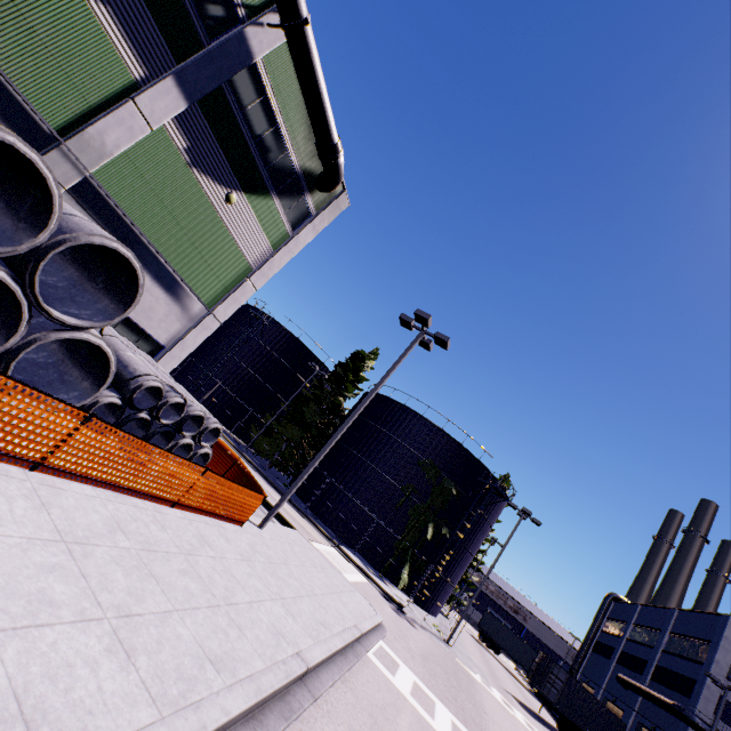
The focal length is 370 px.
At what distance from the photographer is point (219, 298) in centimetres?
1770

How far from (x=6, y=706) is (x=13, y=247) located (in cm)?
667

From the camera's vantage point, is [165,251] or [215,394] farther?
[215,394]

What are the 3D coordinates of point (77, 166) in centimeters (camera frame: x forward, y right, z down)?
(1116, -881, -609)

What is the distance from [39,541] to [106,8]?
543 inches

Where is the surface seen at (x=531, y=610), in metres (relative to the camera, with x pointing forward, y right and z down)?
(70.31, 31.97, 47.13)

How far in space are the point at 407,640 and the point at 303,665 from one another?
12253mm

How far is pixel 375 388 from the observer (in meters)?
14.4

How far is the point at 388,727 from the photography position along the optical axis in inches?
304

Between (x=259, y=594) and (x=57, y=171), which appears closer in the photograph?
(x=259, y=594)

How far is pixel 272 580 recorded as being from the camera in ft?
29.9

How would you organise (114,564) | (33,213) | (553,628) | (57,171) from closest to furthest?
(114,564), (33,213), (57,171), (553,628)

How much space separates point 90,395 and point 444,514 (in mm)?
27731

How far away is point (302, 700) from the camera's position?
6.02m

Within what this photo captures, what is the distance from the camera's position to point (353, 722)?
22.3ft

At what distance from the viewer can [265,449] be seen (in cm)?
3434

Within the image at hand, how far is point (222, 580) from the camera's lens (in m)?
7.08

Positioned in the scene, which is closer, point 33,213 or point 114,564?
point 114,564

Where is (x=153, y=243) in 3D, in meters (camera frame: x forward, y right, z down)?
(14.16, -8.21, -4.71)

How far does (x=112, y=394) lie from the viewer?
9.55 metres

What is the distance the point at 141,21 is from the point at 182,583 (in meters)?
15.1

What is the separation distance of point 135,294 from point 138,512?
4684 millimetres

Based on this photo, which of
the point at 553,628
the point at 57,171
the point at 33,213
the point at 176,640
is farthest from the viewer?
the point at 553,628
